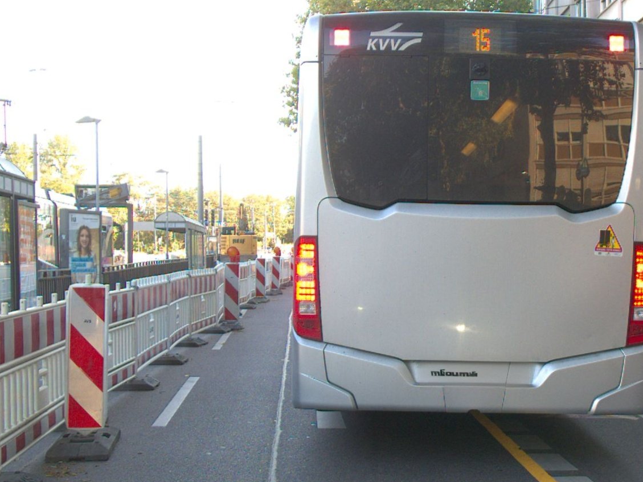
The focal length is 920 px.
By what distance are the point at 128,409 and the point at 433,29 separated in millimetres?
4623

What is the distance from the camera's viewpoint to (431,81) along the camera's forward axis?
243 inches

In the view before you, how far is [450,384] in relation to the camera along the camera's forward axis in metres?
6.16

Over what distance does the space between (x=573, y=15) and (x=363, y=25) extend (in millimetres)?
1453

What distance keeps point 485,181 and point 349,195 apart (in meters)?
0.92

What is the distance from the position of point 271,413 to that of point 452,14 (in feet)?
12.8

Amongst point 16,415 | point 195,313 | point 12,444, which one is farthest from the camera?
point 195,313

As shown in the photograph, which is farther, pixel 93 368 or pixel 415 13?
pixel 93 368

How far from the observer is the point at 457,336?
242 inches

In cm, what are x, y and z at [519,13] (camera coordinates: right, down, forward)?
(136, -150, 627)

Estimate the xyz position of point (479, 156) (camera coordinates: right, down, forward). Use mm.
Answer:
(1067, -544, 6152)

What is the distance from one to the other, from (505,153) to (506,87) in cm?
42

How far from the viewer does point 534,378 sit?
615 cm

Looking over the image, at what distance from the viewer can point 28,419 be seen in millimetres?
6376

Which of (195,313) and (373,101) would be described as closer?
(373,101)

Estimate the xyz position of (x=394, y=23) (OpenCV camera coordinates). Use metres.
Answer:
(0.50, -1.41, 6.25)

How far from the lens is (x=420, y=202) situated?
635 centimetres

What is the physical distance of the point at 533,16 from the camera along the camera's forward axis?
6213 millimetres

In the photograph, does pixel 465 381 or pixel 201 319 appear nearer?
pixel 465 381

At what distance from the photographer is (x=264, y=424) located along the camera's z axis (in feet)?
25.7

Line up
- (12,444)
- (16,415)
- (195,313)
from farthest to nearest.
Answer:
(195,313) → (12,444) → (16,415)

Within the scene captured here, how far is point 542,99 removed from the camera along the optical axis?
6.14 metres

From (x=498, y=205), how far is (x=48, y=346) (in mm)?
3404
